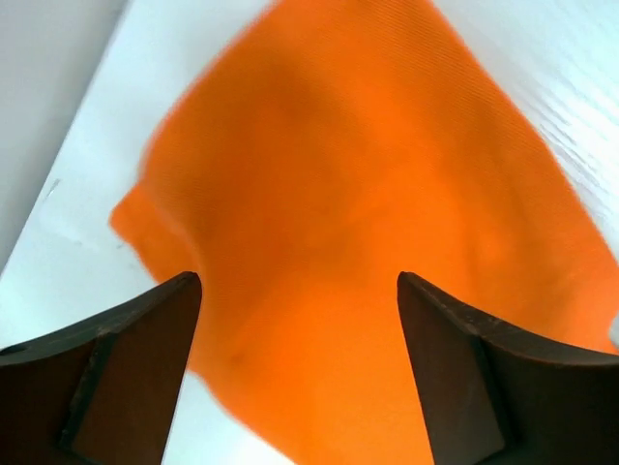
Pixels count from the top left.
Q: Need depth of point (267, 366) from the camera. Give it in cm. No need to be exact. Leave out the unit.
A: 25
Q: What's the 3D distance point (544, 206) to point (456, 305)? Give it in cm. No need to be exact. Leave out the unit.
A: 11
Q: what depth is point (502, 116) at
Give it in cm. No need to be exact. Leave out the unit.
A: 18
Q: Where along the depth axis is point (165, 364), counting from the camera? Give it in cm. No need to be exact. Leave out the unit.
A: 12
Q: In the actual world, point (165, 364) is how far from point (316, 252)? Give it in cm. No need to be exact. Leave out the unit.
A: 12
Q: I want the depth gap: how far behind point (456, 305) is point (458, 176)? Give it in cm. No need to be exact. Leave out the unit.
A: 9
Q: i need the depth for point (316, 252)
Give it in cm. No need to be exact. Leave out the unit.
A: 22
